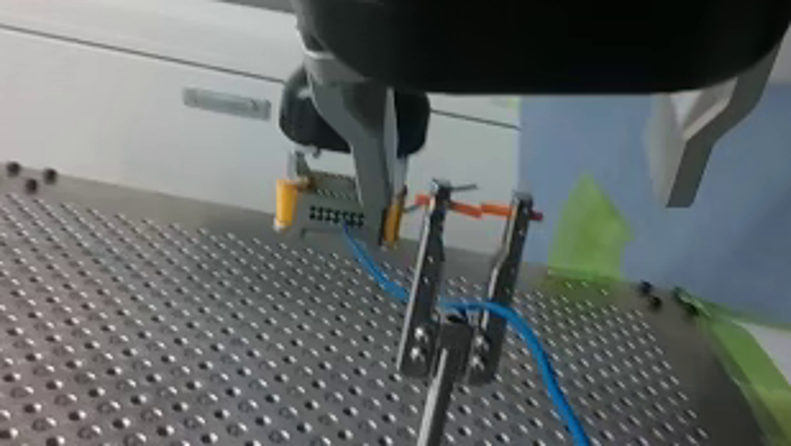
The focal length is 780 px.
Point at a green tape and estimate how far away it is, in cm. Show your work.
Location: (592, 234)
Edges: (558, 219), (630, 239)
Apparent size = √((630 - 558)² + (239 - 219)²) = 75 px
True size ≈ 6.7 cm
Depth = focal length × true size / apparent size = 780 × 6.7 / 75 = 69.7 cm
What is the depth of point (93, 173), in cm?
110.6
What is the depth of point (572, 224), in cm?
67.9
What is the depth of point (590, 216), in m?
0.677
